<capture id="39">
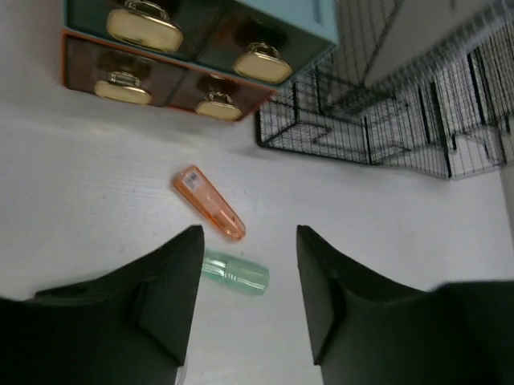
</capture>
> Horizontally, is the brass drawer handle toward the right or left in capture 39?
left
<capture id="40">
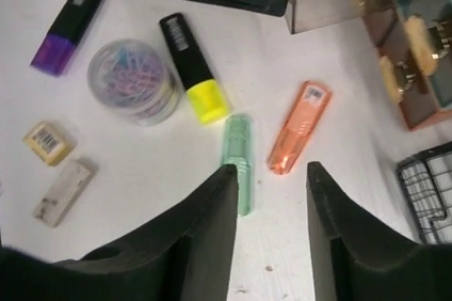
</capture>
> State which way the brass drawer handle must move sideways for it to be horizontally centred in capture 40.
left
